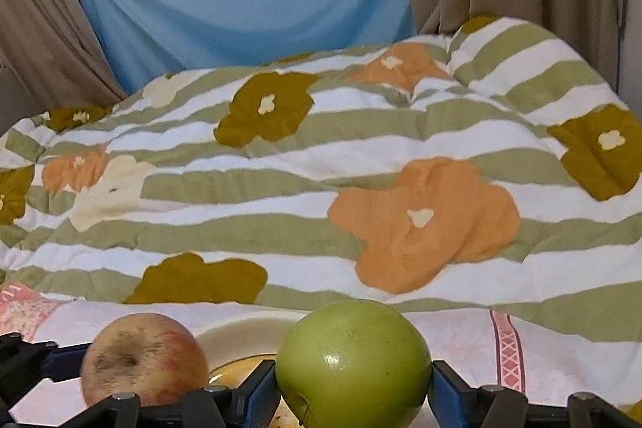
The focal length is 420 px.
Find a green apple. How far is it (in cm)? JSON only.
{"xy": [351, 366], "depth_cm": 11.8}
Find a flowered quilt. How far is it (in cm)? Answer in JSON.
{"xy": [471, 168], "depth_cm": 62.6}
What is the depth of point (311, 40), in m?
1.256
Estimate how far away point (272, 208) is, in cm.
67.1
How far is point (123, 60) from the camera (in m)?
1.313
